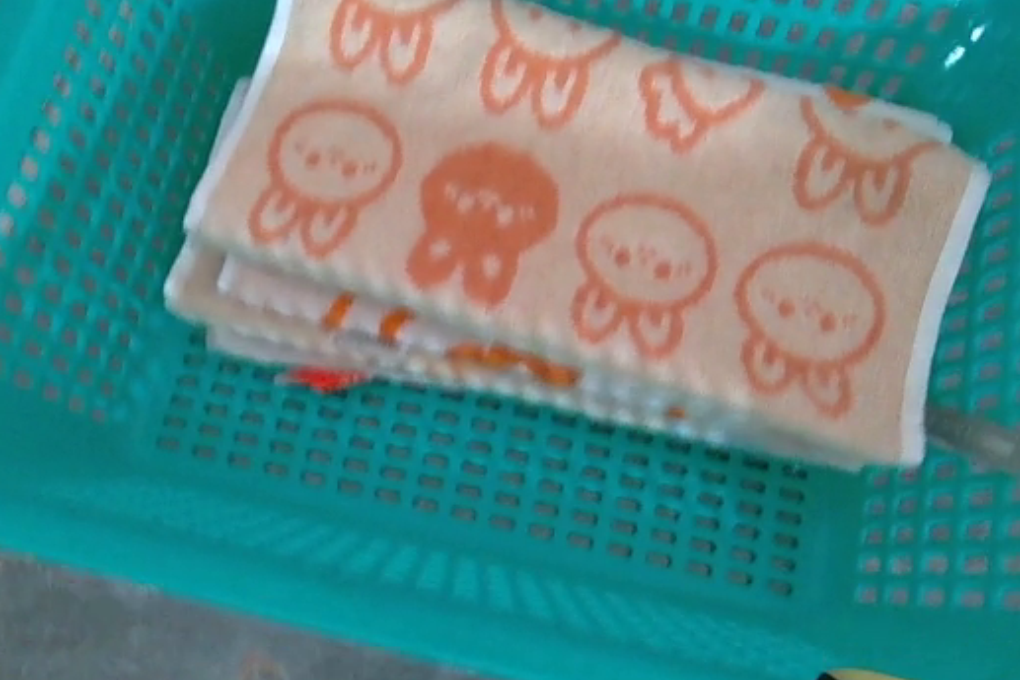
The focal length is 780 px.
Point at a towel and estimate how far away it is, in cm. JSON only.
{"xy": [462, 154], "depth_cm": 28.1}
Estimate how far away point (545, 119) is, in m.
0.28
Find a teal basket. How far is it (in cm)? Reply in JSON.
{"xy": [32, 410], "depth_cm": 26.3}
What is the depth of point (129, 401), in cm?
30.8
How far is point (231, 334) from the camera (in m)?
0.30
